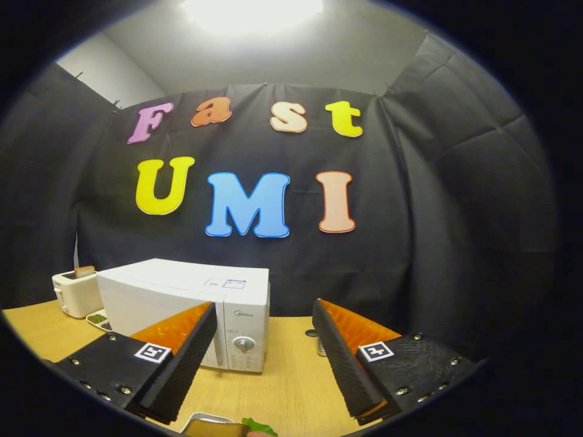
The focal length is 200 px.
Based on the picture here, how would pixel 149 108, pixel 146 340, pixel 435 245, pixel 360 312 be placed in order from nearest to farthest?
pixel 146 340 < pixel 435 245 < pixel 360 312 < pixel 149 108

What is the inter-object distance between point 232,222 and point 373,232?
565 mm

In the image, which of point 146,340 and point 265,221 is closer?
point 146,340

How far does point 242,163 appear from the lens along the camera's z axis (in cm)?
79.0

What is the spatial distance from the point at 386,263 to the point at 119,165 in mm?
1394

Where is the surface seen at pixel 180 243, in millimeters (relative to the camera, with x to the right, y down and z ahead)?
(-461, 119, 734)

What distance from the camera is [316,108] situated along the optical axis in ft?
2.83

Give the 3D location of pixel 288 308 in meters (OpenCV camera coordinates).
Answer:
(-0.005, 0.414, 0.724)

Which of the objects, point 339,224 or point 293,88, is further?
point 293,88

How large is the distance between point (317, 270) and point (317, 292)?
106 millimetres

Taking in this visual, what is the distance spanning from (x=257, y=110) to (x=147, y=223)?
80.6 centimetres

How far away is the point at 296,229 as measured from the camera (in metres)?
0.77

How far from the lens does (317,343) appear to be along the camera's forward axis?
46.4cm

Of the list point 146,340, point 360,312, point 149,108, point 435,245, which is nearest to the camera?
point 146,340

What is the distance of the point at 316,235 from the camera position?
2.531 feet

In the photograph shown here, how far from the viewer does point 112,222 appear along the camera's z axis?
693 mm

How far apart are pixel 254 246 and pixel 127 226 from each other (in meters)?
0.64

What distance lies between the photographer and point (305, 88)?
0.88 meters

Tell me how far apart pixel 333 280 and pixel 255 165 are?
0.62 m

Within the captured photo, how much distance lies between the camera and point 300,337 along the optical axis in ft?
1.68

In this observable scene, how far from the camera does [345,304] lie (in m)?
0.72

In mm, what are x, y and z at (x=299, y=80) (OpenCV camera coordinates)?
(128, -1476, 1419)
